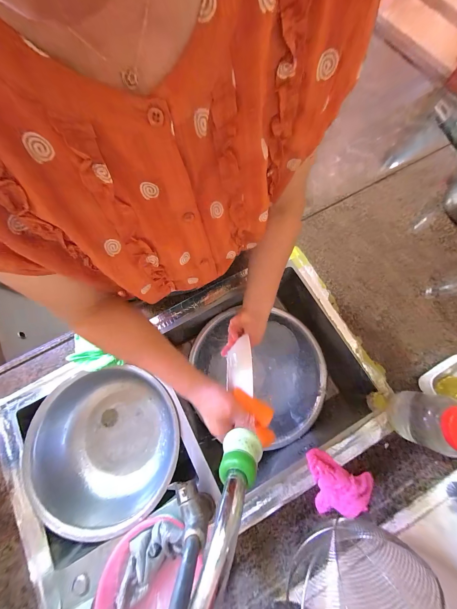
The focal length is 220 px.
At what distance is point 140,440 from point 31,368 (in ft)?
1.072

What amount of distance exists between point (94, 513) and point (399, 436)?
0.686m

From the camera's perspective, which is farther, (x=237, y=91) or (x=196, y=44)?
(x=237, y=91)

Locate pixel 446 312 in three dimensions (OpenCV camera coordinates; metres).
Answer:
(0.554, 0.020, 0.561)

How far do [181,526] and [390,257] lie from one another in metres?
0.778

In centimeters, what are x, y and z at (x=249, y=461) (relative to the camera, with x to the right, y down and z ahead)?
(2.4, 17.8, 25.0)

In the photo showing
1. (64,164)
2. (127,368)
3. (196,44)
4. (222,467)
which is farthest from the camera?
(127,368)

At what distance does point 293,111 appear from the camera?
0.200 m

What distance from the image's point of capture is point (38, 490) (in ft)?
1.611

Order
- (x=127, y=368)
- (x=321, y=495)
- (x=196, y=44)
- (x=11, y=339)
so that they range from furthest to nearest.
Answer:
(x=11, y=339)
(x=127, y=368)
(x=321, y=495)
(x=196, y=44)

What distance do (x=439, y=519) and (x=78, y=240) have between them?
60.7cm

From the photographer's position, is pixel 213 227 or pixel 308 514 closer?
pixel 213 227

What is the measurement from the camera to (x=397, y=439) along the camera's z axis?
0.472 m

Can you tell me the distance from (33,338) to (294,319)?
36.43 inches

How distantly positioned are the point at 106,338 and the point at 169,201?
9.36 inches

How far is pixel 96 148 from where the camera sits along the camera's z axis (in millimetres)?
164

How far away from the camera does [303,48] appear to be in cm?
16.5

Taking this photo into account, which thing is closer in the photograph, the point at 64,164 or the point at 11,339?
the point at 64,164

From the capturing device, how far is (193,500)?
410 millimetres

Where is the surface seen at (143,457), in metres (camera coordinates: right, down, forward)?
(-0.217, 0.393, 0.566)

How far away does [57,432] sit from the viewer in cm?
54.3

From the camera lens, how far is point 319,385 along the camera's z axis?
1.993ft

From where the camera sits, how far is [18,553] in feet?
1.487
